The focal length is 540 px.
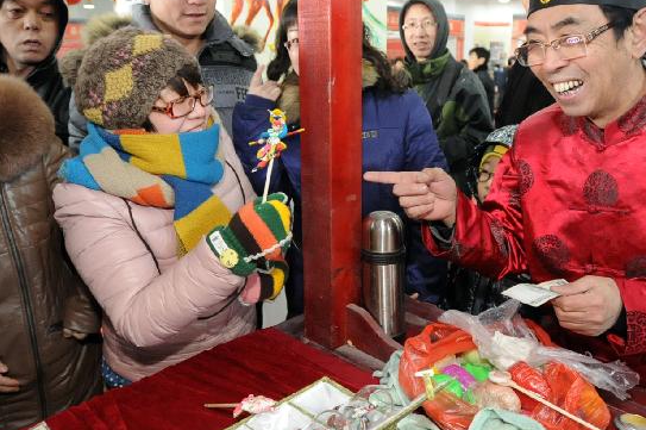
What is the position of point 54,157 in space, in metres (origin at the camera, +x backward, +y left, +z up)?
(-1.76, 0.86, 0.19)

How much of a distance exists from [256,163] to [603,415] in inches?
61.9

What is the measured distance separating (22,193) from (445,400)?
4.47 ft

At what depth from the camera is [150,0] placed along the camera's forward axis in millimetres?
2509

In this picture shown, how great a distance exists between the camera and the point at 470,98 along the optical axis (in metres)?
3.34

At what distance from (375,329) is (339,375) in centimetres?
15

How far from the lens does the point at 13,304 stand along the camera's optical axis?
1682mm

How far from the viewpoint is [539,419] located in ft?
3.36

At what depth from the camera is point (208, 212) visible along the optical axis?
1.59 meters

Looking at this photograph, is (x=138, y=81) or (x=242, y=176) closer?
(x=138, y=81)

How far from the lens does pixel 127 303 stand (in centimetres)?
138

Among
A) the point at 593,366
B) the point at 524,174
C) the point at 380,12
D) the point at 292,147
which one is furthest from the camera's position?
the point at 380,12

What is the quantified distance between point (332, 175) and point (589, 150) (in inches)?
28.2

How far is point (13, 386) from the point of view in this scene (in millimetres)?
1695

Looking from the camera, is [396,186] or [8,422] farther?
[8,422]

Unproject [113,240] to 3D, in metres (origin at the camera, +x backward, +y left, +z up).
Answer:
(-1.45, 0.55, -0.06)

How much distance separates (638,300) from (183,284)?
103cm

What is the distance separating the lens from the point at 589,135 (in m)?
1.45

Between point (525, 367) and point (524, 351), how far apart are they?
4cm

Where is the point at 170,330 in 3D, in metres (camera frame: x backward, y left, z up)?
(-1.35, 0.37, -0.28)

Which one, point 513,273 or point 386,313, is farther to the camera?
point 513,273

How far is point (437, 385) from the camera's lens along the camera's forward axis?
3.44 ft

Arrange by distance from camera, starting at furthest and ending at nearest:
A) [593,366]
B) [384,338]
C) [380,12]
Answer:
[380,12] → [384,338] → [593,366]
